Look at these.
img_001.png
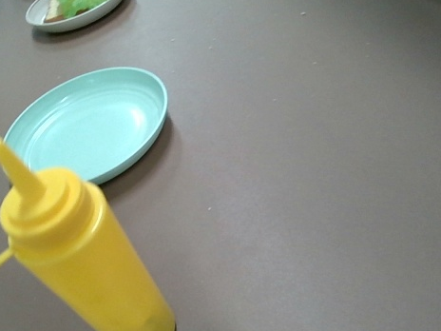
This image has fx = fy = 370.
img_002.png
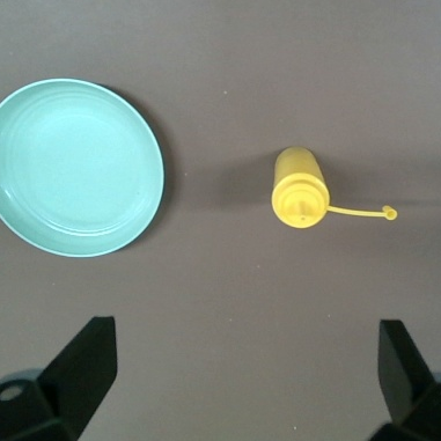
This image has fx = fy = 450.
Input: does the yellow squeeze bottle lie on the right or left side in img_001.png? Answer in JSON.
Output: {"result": "left"}
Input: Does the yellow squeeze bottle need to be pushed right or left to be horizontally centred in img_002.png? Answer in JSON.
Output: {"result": "left"}
